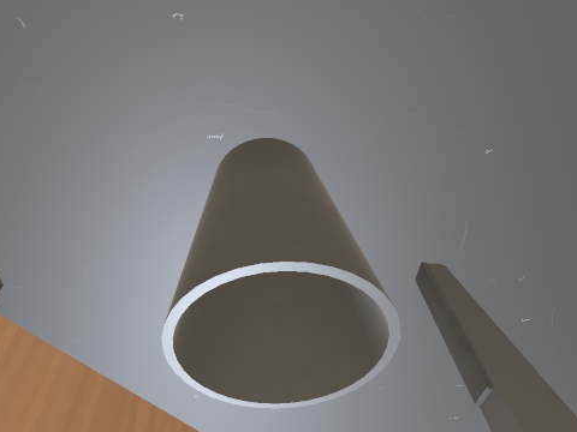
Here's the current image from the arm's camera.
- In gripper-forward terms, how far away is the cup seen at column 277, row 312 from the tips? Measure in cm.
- 2.6 cm
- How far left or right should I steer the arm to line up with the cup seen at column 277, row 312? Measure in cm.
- right 2.2 cm
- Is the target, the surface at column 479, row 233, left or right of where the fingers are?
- right
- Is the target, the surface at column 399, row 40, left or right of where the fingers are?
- right
